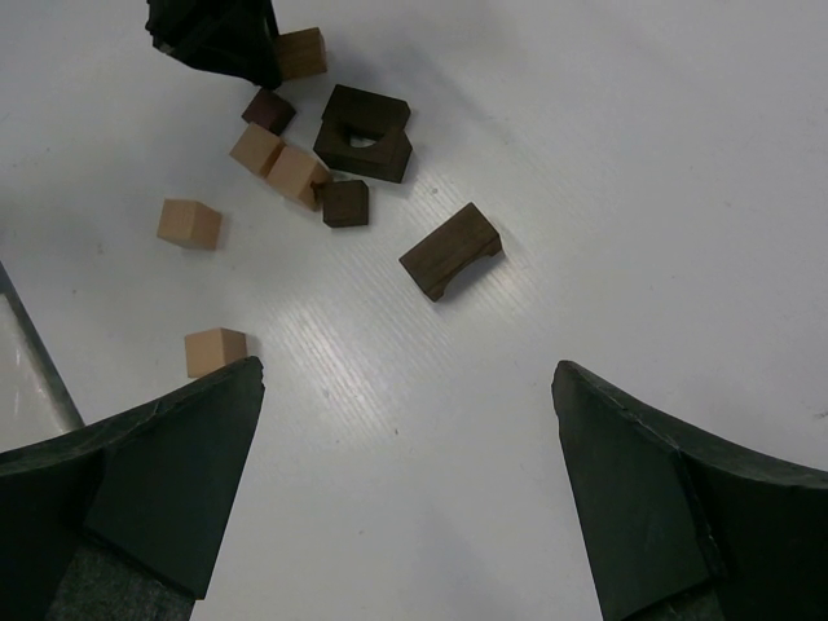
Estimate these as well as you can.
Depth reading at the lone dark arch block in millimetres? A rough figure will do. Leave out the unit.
318
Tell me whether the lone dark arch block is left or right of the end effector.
right
